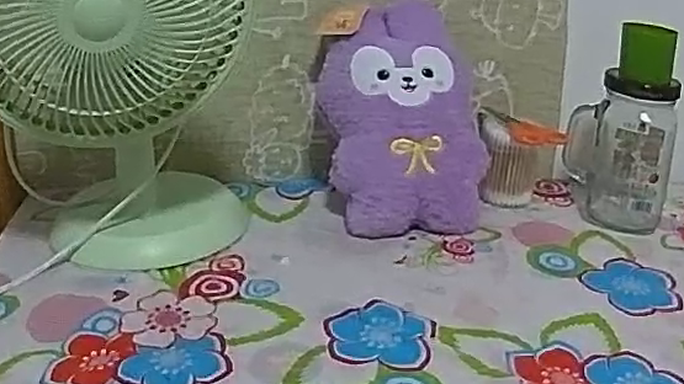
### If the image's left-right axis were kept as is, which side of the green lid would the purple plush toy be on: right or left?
Left.

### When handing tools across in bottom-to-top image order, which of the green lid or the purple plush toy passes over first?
The purple plush toy.

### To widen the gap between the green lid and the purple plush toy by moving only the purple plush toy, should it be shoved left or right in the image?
Left.

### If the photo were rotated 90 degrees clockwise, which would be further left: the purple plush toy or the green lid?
The purple plush toy.

